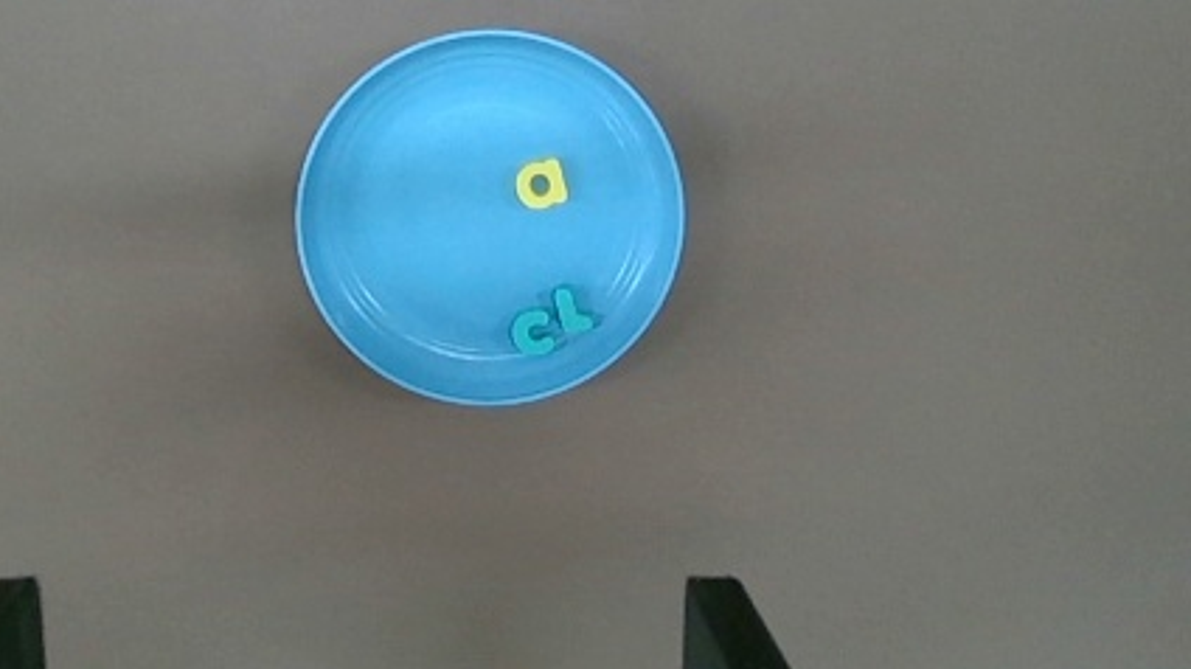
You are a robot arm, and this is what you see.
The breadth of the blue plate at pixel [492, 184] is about one hundred ninety-eight millimetres.
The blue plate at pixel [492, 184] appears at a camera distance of five hundred seventy-one millimetres.
